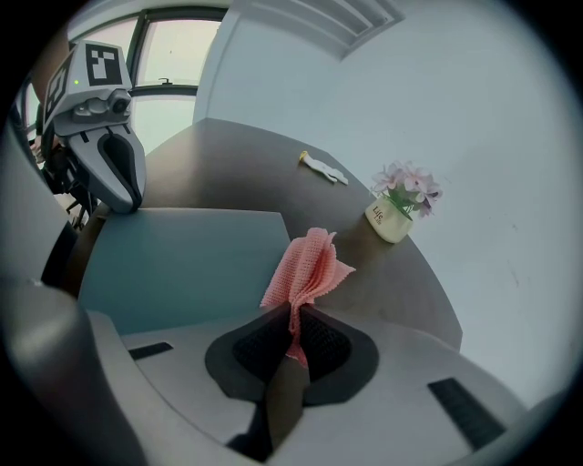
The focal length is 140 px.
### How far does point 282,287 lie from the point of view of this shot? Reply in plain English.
I'd estimate 12.0 cm.

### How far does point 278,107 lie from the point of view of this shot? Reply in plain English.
I'd estimate 75.4 cm.

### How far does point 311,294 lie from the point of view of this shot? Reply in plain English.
I'd estimate 10.2 cm.

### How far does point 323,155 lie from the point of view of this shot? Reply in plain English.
I'd estimate 76.8 cm.

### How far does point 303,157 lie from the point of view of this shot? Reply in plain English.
I'd estimate 45.0 cm.

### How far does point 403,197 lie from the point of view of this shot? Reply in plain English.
I'd estimate 24.0 cm.

